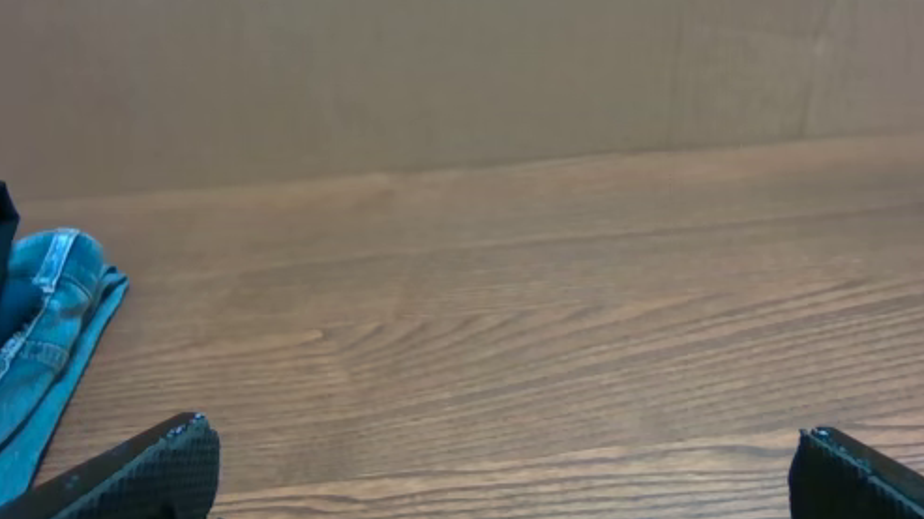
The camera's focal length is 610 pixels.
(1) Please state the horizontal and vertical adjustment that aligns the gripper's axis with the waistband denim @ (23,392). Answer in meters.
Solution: 0.260 meters to the left, then 0.146 meters down
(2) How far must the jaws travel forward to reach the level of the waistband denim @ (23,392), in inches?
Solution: Approx. 7.1 inches
